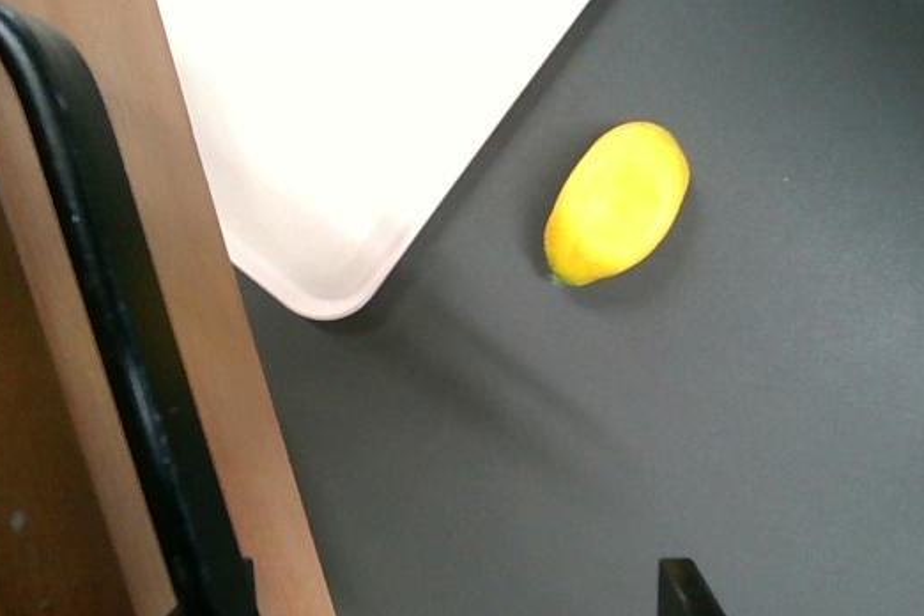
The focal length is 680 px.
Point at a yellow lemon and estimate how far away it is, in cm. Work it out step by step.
Position in the image: (620, 199)
Opposite edges: (566, 282), (667, 130)
Span in pixels = sqrt((667 - 566)^2 + (282 - 130)^2) = 182 px
True span ≈ 8.5 cm
Depth = focal length * true span / span in pixels = 680 * 8.5 / 182 = 31.8 cm
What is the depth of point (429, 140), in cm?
35.6
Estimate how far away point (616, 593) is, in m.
0.385
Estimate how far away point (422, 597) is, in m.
0.401
